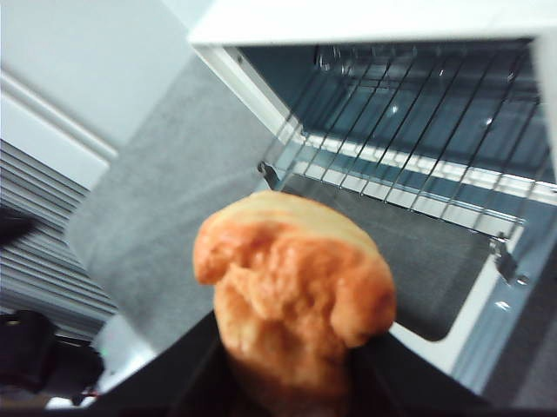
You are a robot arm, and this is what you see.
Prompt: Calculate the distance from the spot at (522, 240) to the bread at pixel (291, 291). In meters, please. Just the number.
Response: 0.291

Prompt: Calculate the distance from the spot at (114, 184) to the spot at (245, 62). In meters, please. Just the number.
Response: 0.490

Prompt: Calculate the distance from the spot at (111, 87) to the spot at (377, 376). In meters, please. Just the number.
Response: 1.405

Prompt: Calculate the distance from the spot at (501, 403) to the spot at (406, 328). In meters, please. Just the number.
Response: 0.080

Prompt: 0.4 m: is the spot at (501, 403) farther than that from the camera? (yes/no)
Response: no

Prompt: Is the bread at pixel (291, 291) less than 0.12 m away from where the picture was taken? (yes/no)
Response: yes

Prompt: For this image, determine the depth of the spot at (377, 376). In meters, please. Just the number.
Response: 0.075

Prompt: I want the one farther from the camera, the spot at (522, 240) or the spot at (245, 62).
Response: spot at (245, 62)

